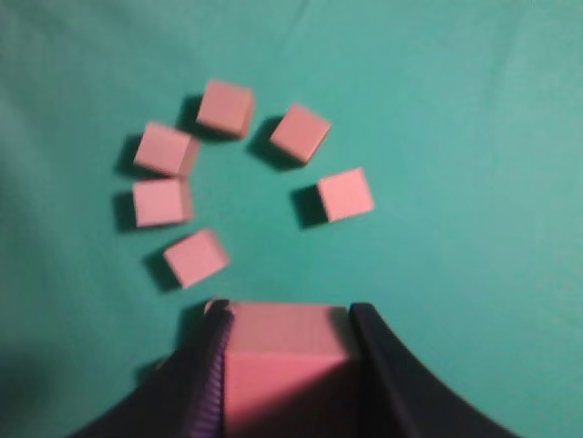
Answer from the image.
Say the depth of the spot at pixel column 321, row 70. Answer in a sentence.
=> Its depth is about 332 millimetres.
Find the distance between the spot at pixel column 415, row 297 and the camera. Tell me briefly.
=> 323 millimetres from the camera.
What distance is the spot at pixel column 158, row 108 from the camera at? Tell me briefly.
=> Somewhere near 332 millimetres.
The spot at pixel column 291, row 185 is how far from the camera? Answer in a sentence.
=> I'd say 327 millimetres.
From this vantage point, how far off is the spot at pixel column 217, row 54? Tell me briefly.
=> Looks like 335 millimetres.
